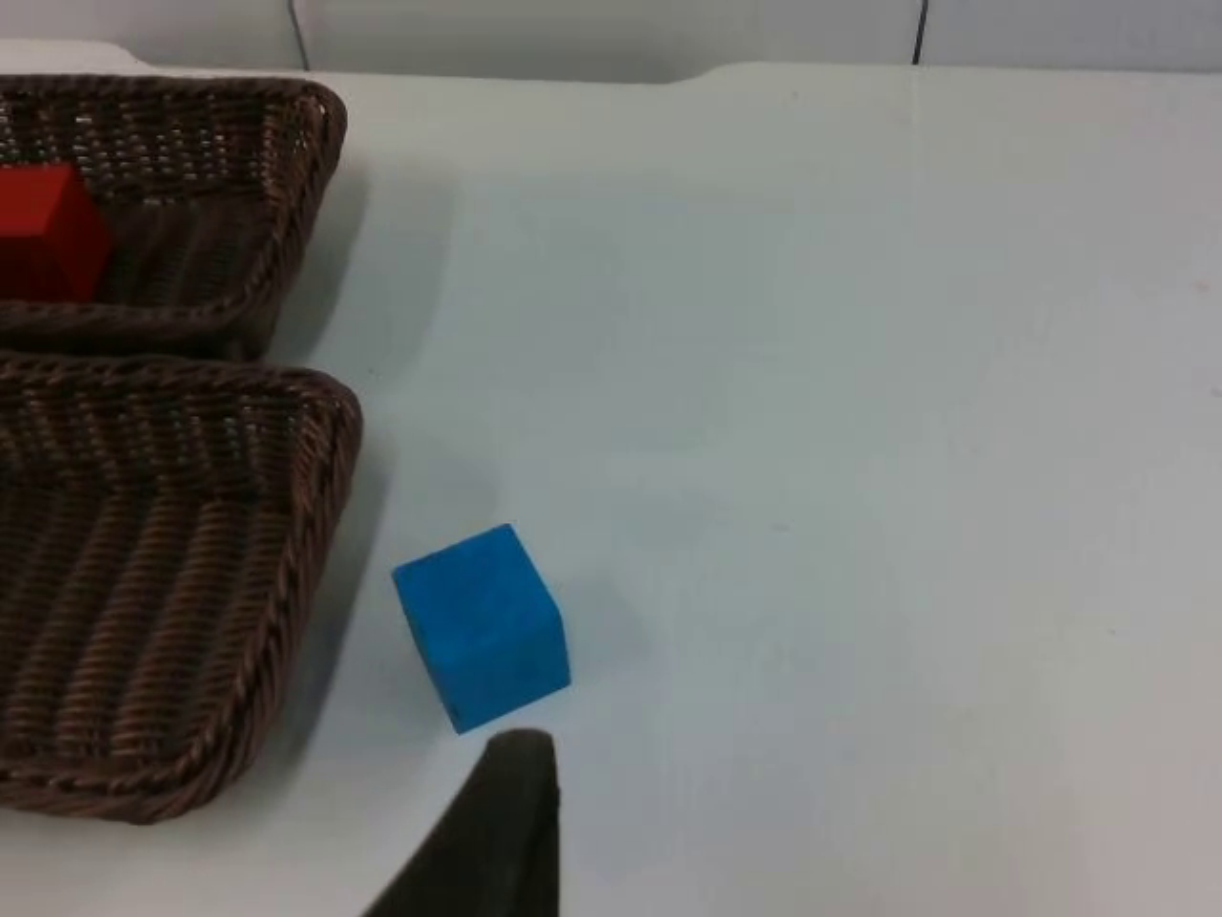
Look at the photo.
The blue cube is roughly 5.1 centimeters across.
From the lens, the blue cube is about 41.6 centimeters away.
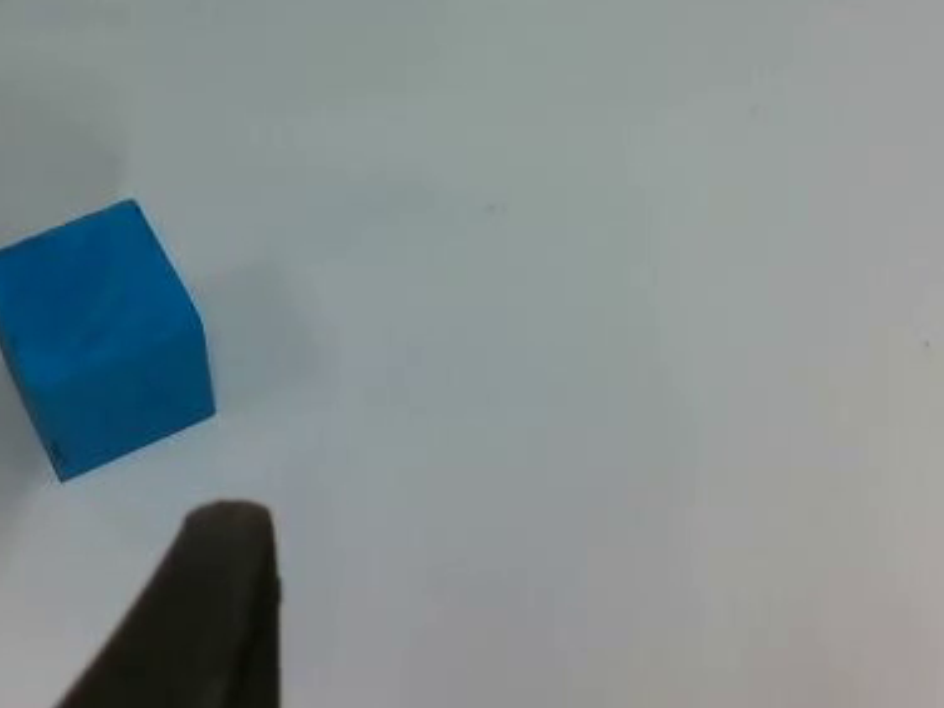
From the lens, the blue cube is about 40.7 centimeters away.
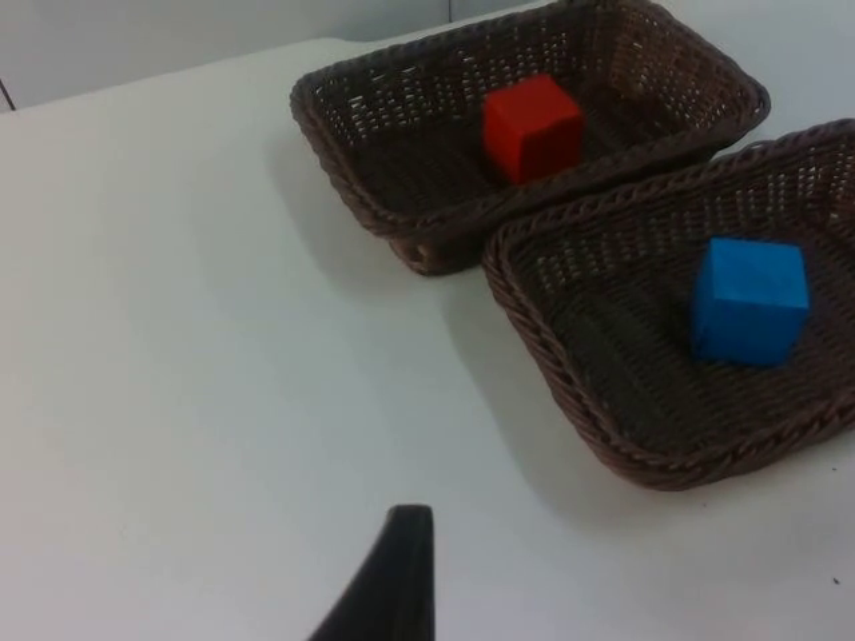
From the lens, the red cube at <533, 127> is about 53.7 centimeters away.
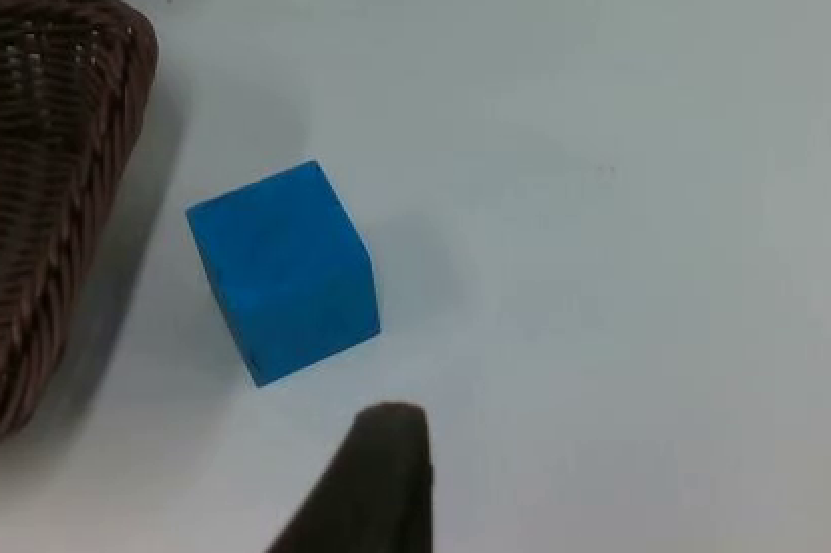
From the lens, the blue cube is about 40.7 centimeters away.
